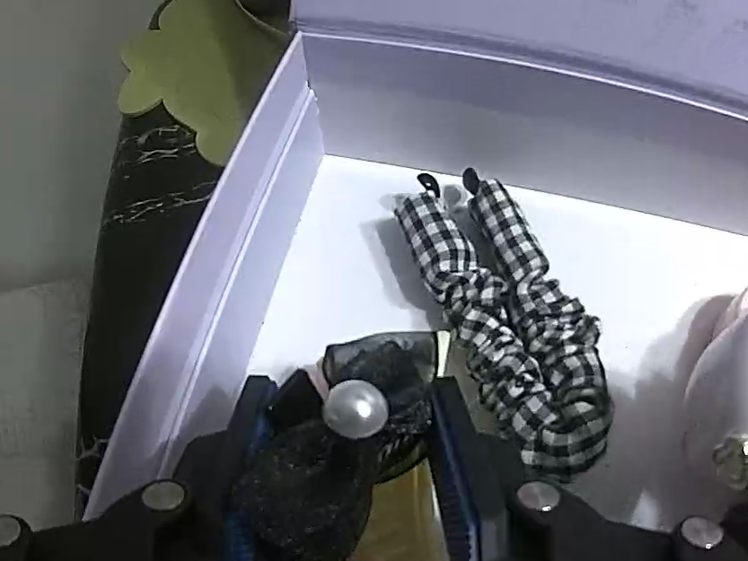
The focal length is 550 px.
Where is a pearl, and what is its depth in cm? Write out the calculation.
Location: (354, 411)
Opposite edges: (326, 400), (387, 420)
Apparent size = sqrt((387 - 326)**2 + (420 - 400)**2) = 64 px
True size ~ 1.2 cm
Distance from the camera = focal length * true size / apparent size = 550 * 1.2 / 64 = 10.3 cm
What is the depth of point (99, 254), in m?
0.191
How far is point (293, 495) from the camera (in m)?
0.087
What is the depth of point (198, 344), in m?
0.125
